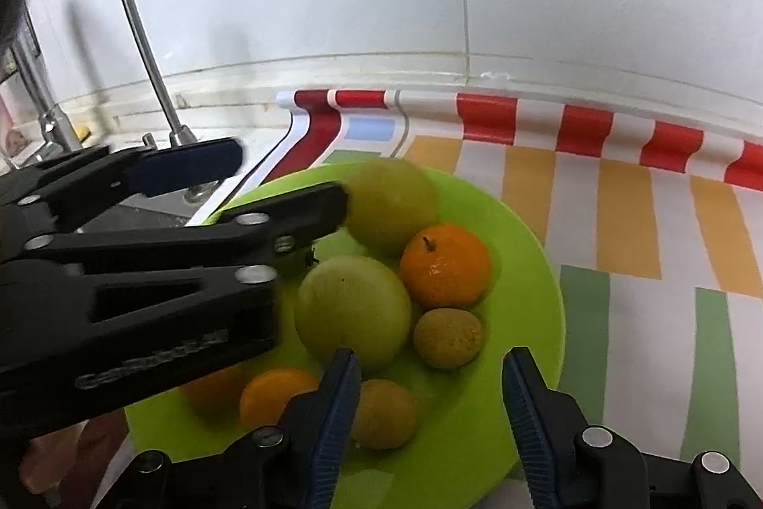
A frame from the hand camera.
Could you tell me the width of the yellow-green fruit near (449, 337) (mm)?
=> 29 millimetres.
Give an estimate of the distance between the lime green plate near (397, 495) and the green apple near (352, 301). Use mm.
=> 75 millimetres.
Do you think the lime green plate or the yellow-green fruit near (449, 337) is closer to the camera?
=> The lime green plate.
